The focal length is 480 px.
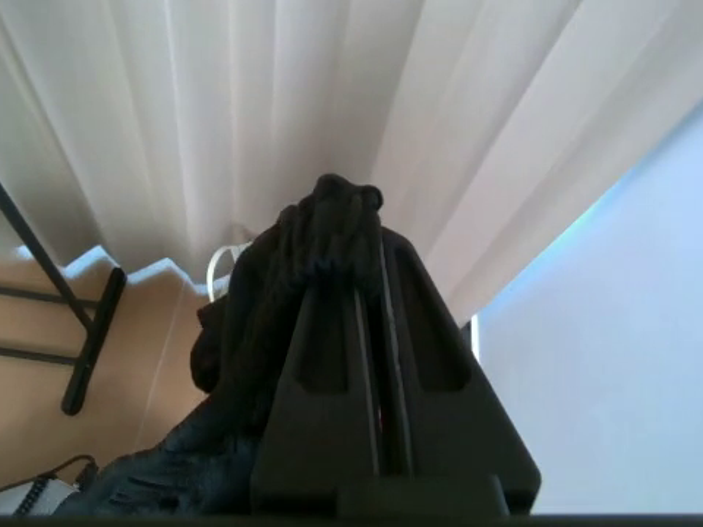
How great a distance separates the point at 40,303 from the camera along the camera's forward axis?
4.106 feet

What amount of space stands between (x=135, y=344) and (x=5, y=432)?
1.143 ft

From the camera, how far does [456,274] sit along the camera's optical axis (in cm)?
118.6

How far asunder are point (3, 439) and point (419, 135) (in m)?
1.161

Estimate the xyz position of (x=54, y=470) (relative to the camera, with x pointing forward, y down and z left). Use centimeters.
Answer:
(106.1, 48.0, 68.6)

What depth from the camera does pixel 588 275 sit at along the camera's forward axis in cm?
89.1

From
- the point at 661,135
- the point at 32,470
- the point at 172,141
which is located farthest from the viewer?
the point at 32,470

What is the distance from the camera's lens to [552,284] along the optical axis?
0.998 meters

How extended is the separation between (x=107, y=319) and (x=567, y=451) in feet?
3.705

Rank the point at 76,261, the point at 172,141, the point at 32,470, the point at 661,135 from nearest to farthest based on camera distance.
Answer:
the point at 661,135, the point at 172,141, the point at 32,470, the point at 76,261

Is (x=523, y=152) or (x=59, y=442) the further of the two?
(x=59, y=442)

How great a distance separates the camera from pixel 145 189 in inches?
42.98

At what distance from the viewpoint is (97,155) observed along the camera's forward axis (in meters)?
0.930

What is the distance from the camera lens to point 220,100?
801 millimetres

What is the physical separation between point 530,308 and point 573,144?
15.95 inches

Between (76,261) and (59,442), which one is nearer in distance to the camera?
(59,442)

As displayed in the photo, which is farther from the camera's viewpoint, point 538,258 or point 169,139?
point 538,258

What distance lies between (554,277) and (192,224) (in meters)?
0.798

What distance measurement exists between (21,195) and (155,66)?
0.539 meters

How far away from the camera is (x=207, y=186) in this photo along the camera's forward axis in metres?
0.989

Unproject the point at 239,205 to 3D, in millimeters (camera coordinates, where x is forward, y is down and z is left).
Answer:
(1090, -134, 258)

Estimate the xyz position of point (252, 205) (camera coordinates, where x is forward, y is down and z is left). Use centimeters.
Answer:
(105.1, -12.9, 21.9)

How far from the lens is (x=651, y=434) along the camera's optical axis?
0.686m
